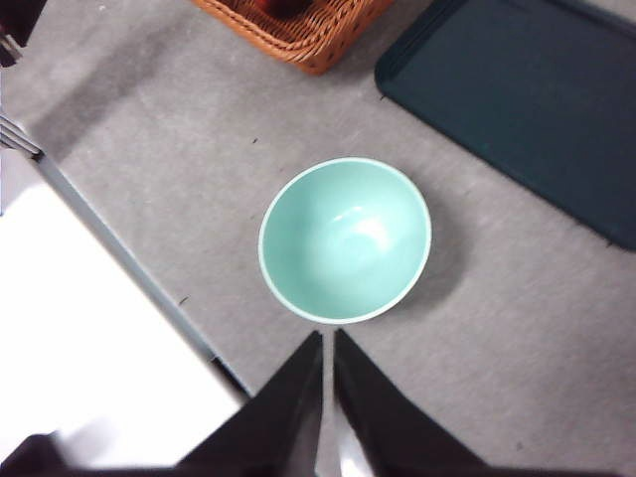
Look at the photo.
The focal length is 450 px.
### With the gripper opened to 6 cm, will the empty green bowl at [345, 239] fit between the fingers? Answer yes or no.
No.

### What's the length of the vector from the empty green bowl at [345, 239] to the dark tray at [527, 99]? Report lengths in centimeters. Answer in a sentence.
Measured in 3D, the distance from the empty green bowl at [345, 239] to the dark tray at [527, 99] is 18.6 cm.

